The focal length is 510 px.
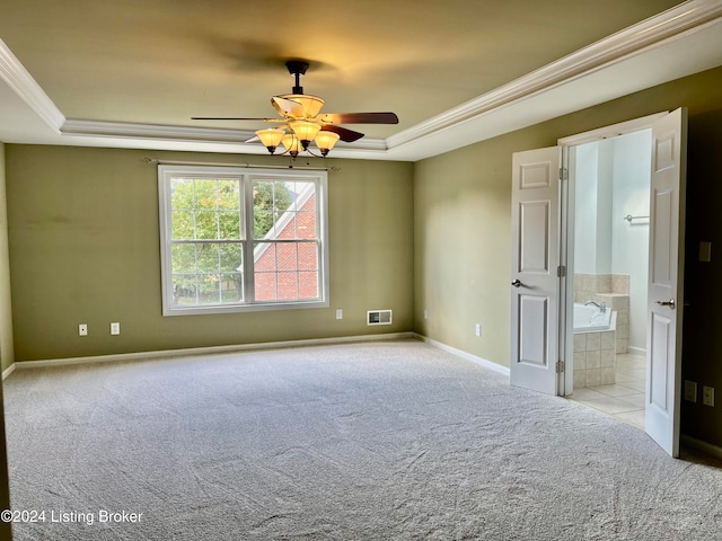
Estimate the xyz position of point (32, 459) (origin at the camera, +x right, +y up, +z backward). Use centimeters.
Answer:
(-201, -116, -310)

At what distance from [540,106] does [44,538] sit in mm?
4137

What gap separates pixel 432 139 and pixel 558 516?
12.5 ft

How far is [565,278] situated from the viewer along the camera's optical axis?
13.9ft

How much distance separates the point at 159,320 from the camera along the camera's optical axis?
578 cm

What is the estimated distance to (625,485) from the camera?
9.03 feet

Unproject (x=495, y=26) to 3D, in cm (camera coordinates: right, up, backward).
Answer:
(74, 133, -277)

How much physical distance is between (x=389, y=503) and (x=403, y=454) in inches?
22.8

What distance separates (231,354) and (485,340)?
9.41 ft

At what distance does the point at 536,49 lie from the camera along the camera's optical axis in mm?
3090

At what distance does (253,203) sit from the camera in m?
6.11

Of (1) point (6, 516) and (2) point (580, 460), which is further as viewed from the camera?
(2) point (580, 460)

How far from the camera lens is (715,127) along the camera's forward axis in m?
3.09

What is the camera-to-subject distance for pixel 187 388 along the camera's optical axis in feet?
14.9

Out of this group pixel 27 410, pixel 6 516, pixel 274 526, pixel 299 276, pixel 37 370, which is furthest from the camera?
pixel 299 276

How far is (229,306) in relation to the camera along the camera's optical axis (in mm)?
6047

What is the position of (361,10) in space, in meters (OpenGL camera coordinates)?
(0.00, 1.31, -2.55)

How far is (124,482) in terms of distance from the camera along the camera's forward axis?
2805mm

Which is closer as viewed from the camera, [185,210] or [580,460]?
[580,460]

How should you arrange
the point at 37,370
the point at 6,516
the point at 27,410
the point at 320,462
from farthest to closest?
1. the point at 37,370
2. the point at 27,410
3. the point at 320,462
4. the point at 6,516

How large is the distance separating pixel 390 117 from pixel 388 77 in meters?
0.62

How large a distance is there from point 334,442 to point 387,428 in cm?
43

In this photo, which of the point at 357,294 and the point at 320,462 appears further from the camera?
the point at 357,294
